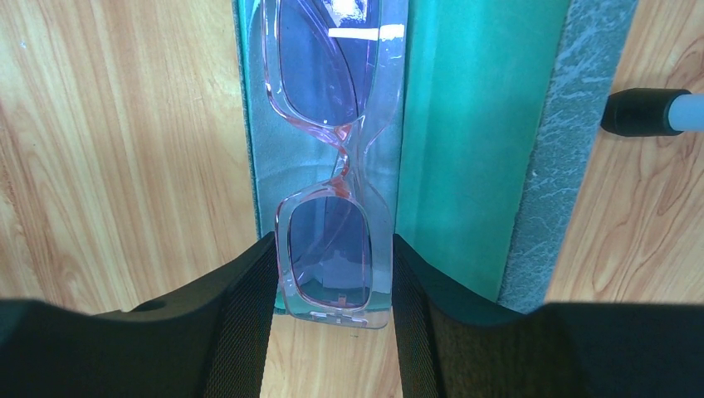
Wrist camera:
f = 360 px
Q1. Estimate depth: the sunglasses near (x=328, y=191).
A1. approx. 0.127 meters

Q2. Estimate depth: the point at (x=497, y=208).
A2. approx. 0.091 meters

Q3. Estimate depth: the open grey case near (x=465, y=124).
A3. approx. 0.103 meters

Q4. Estimate depth: the point at (x=121, y=208).
A4. approx. 0.171 meters

Q5. Estimate depth: the point at (x=557, y=175).
A5. approx. 0.079 meters

Q6. Estimate depth: the point at (x=50, y=95).
A6. approx. 0.149 meters

Q7. How far off is the point at (x=548, y=115) from whoever took this picture?
A7. approx. 0.074 meters

Q8. I'm trying to figure out if the point at (x=203, y=133) or the point at (x=593, y=292) is closer to the camera. Which?
A8. the point at (x=203, y=133)

